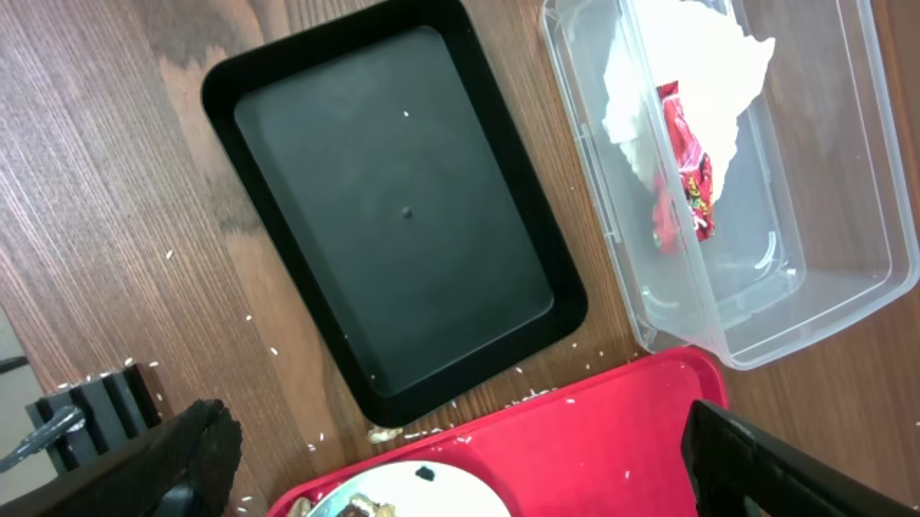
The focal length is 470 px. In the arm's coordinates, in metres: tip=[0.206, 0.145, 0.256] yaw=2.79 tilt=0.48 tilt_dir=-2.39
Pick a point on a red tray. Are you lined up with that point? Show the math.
Red tray: at (572, 453)
Where the gripper would land: (378, 291)
Gap right in the picture ≈ 0.165 m
Gap up in the picture ≈ -0.143 m
Picture right, in the arm's axes = (cos(yaw), sin(yaw)) = (cos(2.79), sin(2.79)) = (-0.939, 0.344)
Picture up, in the arm's axes = (-sin(yaw), cos(yaw)) = (-0.344, -0.939)
Move = gap right × picture right + gap up × picture up = 0.165 × (-0.939, 0.344) + (-0.143) × (-0.344, -0.939) = (-0.106, 0.191) m
Target = tip + move = (0.206, 0.145) + (-0.106, 0.191) = (0.100, 0.336) m
Length of the move = √((-0.106)² + 0.191²) = 0.218 m
Lined up (within 0.02 m)? 0.218 ≥ 0.02, so no
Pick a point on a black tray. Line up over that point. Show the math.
Black tray: at (360, 115)
Where the gripper would land: (378, 291)
Gap right in the picture ≈ -0.015 m
Gap up in the picture ≈ 0.131 m
Picture right, in the arm's axes = (cos(yaw), sin(yaw)) = (cos(2.79), sin(2.79)) = (-0.939, 0.344)
Picture up, in the arm's axes = (-sin(yaw), cos(yaw)) = (-0.344, -0.939)
Move = gap right × picture right + gap up × picture up = -0.015 × (-0.939, 0.344) + 0.131 × (-0.344, -0.939) = (-0.031, -0.128) m
Target = tip + move = (0.206, 0.145) + (-0.031, -0.128) = (0.175, 0.017) m
Length of the move = √((-0.031)² + (-0.128)²) = 0.132 m
Lined up before the move (within 0.02 m)? 0.132 ≥ 0.02, so no
